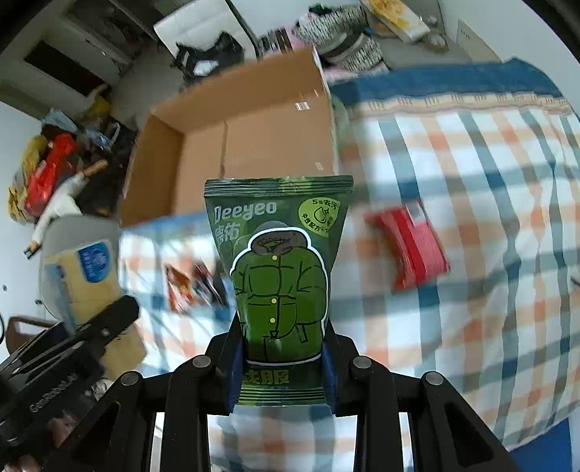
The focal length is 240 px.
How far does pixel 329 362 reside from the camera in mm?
80

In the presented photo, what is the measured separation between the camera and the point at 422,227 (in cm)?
24.9

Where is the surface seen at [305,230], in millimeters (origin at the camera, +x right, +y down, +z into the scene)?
(6, -2, 94)

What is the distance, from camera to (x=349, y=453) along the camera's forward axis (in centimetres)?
20.9

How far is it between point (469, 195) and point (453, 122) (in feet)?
0.402

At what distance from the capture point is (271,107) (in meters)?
0.392

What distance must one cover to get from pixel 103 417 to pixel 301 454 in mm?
301

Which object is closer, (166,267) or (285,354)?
(285,354)

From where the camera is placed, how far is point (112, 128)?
1.545 metres

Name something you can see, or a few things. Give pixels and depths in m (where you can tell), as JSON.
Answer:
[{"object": "orange snack bag", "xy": [188, 285], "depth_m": 0.337}, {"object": "checked tablecloth", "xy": [500, 237]}, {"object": "box", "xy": [243, 142], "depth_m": 0.387}, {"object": "red packet", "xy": [413, 245], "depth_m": 0.247}, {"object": "green Deeyeo packet", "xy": [279, 269], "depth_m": 0.092}]

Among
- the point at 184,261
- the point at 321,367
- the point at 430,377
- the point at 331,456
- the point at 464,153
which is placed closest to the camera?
the point at 430,377

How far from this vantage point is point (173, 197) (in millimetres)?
406

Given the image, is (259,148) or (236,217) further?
(259,148)

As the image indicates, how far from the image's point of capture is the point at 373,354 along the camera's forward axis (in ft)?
0.799

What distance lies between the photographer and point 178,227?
378 millimetres

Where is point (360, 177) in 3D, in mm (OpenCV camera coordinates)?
(93, -77, 306)

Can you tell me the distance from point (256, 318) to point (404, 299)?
0.221m

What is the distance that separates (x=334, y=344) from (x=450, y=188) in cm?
27.9
